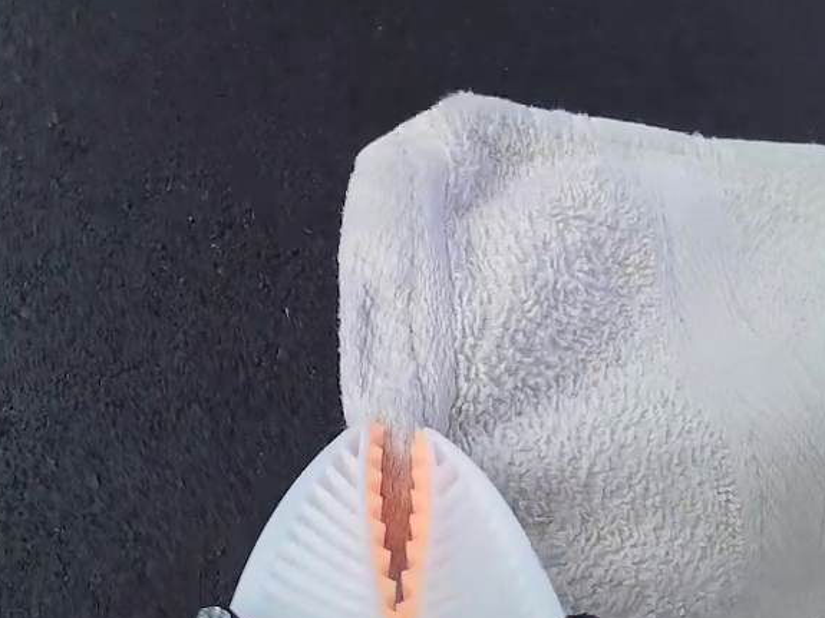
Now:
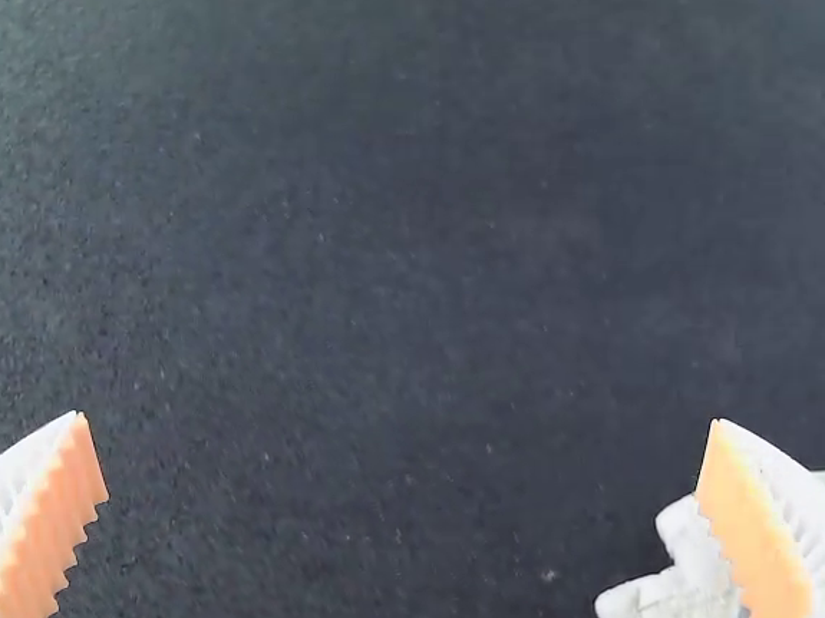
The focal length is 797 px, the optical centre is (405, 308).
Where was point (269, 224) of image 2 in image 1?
[193, 286]
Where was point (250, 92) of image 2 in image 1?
[141, 9]
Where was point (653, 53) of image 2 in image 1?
out of view
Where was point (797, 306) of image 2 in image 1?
out of view
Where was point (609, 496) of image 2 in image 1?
out of view
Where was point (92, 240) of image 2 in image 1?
out of view
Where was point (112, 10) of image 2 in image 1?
out of view
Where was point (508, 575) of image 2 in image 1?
out of view
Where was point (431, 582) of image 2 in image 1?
out of view
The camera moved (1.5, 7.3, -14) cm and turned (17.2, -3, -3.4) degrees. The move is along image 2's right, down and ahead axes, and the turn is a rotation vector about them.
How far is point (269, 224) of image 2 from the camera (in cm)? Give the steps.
In image 1: (193, 286)
Lens distortion: too large to triangulate
Depth by eye ≈ 29.8 cm
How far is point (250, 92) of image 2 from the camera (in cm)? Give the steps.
In image 1: (141, 9)
Lens distortion: too large to triangulate
Depth by eye ≈ 33.6 cm
